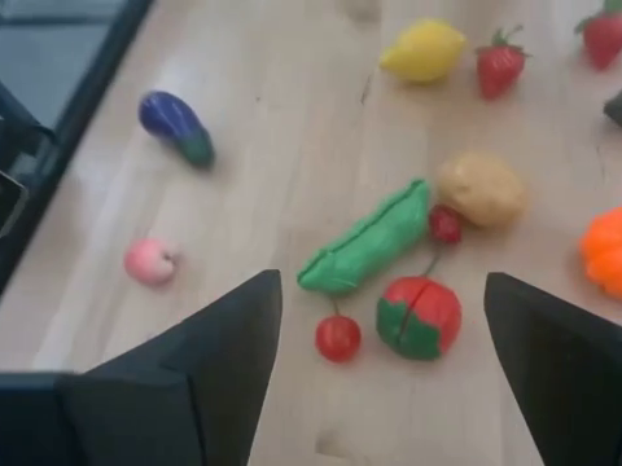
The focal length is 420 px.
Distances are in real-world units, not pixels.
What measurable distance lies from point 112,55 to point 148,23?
0.051 metres

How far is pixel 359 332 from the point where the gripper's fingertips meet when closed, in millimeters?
131

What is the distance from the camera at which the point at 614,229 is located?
208mm

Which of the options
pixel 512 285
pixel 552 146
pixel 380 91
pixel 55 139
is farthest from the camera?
pixel 55 139

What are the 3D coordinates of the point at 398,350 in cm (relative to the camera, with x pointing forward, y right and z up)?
(21.3, 4.5, -6.0)

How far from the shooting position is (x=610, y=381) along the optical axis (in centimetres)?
5.9

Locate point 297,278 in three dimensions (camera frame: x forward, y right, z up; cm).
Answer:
(26.9, -0.8, -2.9)

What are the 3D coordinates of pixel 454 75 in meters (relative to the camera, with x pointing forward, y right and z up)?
(0.320, 0.113, 0.124)

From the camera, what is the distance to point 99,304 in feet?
0.948

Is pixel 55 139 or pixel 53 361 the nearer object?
pixel 53 361

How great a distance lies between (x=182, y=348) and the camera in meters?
0.068

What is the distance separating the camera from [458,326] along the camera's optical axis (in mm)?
211

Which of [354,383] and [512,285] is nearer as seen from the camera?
[512,285]

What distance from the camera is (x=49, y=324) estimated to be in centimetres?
29.0

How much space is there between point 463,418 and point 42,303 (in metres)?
0.281

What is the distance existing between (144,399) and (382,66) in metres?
0.307

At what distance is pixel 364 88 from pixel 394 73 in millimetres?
30

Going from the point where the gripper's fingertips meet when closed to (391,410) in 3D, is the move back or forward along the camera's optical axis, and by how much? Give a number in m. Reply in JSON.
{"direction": "forward", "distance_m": 0.116}

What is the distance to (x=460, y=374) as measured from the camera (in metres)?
0.225

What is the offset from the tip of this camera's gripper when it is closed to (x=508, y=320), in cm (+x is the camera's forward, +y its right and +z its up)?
(-1.9, 2.5, -0.2)

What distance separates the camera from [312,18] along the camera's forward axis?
1.252 feet

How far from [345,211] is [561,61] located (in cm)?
20.9

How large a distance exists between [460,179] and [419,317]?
9.1 centimetres

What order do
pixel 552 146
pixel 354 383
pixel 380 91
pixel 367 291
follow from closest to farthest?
pixel 354 383
pixel 367 291
pixel 552 146
pixel 380 91

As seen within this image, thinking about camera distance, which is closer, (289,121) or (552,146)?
(552,146)

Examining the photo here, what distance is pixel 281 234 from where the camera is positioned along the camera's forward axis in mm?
286

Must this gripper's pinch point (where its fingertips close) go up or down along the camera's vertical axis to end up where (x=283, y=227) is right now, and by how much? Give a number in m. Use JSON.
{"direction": "up", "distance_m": 0.022}
